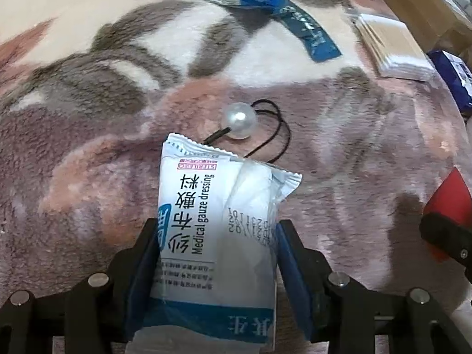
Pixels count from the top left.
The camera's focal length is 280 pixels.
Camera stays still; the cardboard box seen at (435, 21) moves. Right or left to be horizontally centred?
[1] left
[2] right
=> [1]
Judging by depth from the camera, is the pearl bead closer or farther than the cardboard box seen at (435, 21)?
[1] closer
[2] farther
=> [1]
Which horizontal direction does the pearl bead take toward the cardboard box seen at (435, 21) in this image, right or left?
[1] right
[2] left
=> [1]
